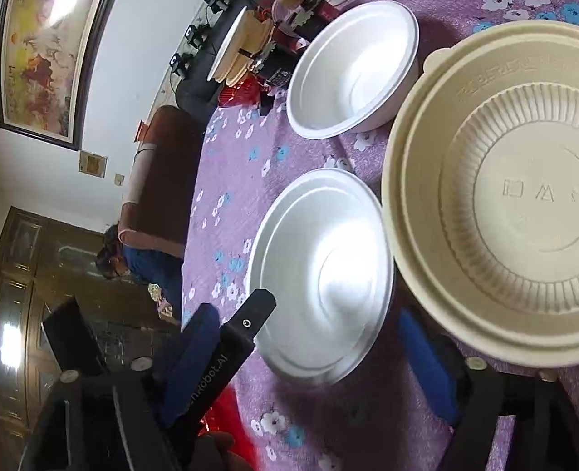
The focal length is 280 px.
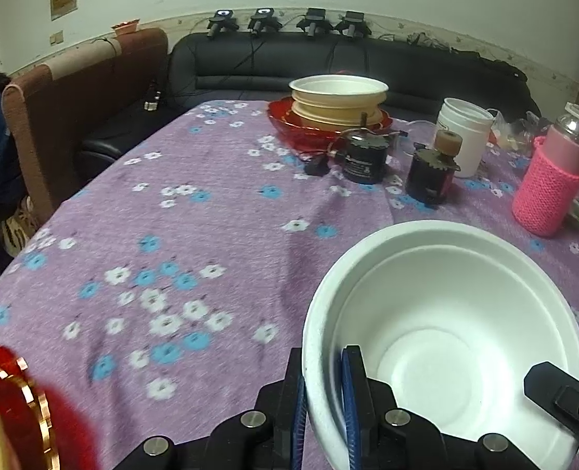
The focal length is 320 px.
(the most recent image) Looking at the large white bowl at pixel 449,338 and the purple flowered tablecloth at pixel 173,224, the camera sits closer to the large white bowl.
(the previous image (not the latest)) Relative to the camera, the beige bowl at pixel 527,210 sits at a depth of 10 cm.
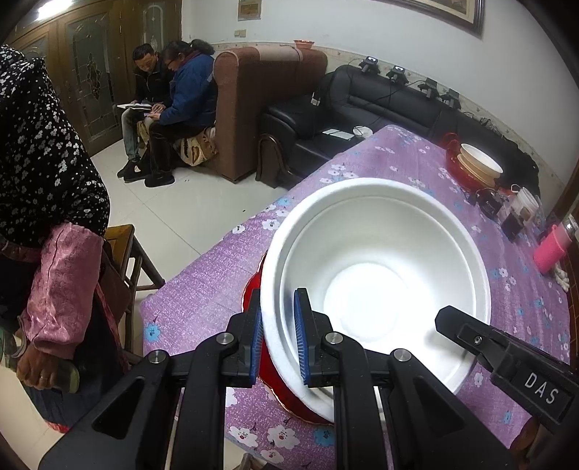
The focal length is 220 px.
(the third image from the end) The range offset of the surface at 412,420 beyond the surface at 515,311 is 4 cm.
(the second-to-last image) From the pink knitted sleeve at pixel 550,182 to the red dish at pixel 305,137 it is 33 cm.
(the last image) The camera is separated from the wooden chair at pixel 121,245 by 52 cm.
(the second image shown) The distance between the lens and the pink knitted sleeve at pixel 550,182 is 29 cm.
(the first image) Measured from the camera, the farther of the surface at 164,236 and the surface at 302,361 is the surface at 164,236.
